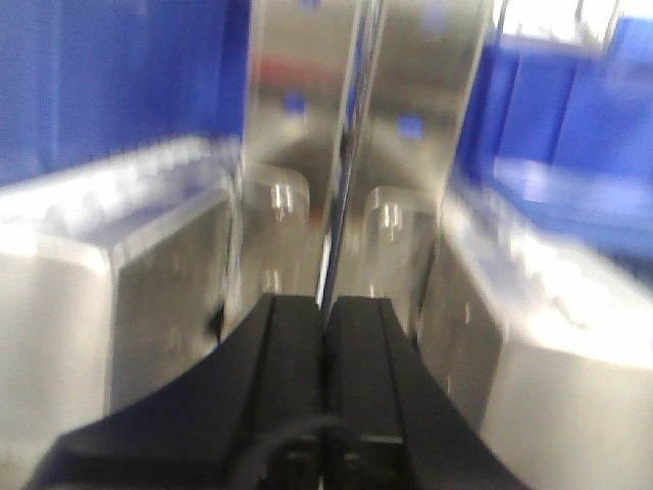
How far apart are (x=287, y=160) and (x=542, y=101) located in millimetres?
450

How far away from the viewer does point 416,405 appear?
0.253 feet

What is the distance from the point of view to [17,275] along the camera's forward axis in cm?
17.2

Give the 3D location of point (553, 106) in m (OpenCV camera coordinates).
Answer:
(0.282, -0.136, 0.603)

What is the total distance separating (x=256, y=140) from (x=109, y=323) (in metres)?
0.121

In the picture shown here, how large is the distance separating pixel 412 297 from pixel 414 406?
22.1cm

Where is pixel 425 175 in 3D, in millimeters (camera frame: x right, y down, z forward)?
(57, -24, 259)

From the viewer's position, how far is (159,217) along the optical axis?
0.228m

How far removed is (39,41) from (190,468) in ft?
0.912

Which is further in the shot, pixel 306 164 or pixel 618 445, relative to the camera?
pixel 306 164

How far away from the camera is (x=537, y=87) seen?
0.589 metres

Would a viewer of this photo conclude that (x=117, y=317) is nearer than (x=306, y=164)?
Yes

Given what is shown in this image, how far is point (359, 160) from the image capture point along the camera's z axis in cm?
25.4

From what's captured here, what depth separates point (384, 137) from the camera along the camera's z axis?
0.249 meters

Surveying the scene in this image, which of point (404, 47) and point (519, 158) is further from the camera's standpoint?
point (519, 158)

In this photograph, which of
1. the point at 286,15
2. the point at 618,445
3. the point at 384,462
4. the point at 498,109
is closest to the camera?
the point at 384,462

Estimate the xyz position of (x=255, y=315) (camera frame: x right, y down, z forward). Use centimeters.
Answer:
(-1.2, 1.9, 10.5)

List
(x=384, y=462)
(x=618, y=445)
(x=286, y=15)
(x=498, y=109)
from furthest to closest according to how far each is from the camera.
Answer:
(x=498, y=109), (x=286, y=15), (x=618, y=445), (x=384, y=462)

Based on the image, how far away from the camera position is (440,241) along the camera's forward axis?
0.274 m

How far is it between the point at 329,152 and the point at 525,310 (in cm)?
12.4

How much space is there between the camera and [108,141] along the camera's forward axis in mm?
347

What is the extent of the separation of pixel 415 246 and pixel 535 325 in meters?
0.111

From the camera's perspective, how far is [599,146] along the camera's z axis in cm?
62.6
